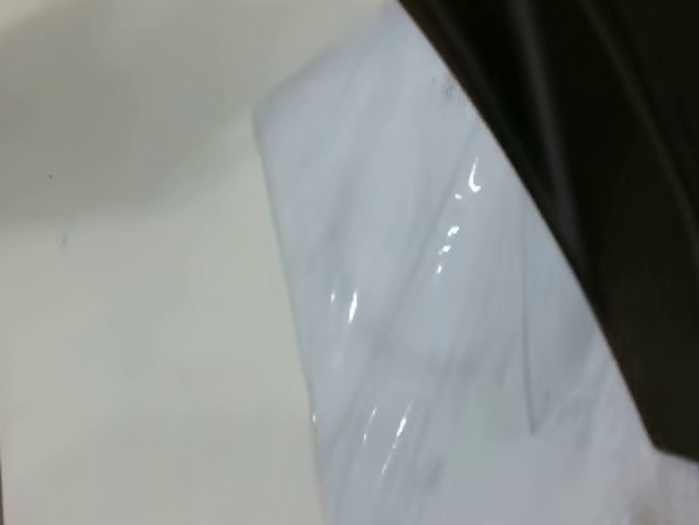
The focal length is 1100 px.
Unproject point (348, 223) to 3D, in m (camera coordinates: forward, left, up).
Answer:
(0.379, 0.000, 0.013)

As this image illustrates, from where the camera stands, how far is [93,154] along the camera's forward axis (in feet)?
1.456

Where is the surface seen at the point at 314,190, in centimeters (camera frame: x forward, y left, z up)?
(39.2, 1.3, 2.5)

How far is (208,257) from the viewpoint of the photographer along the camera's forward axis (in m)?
0.399

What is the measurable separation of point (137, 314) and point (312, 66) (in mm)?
113

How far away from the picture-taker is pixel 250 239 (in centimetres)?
39.5

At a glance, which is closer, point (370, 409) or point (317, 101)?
point (370, 409)

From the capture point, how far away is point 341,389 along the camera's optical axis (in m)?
0.350

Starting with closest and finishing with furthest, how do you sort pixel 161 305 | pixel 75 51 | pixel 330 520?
pixel 330 520 < pixel 161 305 < pixel 75 51

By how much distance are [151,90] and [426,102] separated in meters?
0.124

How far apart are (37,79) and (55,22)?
29 millimetres

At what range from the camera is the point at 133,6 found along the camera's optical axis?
0.472 m

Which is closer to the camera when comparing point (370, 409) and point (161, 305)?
point (370, 409)

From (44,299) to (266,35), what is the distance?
13.4cm

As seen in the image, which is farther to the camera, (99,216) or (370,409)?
(99,216)

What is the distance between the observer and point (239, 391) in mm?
369

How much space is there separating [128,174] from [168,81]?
0.043 metres

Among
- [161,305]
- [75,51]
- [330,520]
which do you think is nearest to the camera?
[330,520]

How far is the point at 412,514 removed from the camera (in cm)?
31.5

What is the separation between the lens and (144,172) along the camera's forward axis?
42.9 centimetres

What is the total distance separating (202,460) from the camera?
1.189 feet

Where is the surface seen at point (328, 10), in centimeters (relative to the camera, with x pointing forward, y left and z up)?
(42.7, 0.8, 9.6)

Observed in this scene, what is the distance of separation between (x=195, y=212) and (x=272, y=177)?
0.106ft
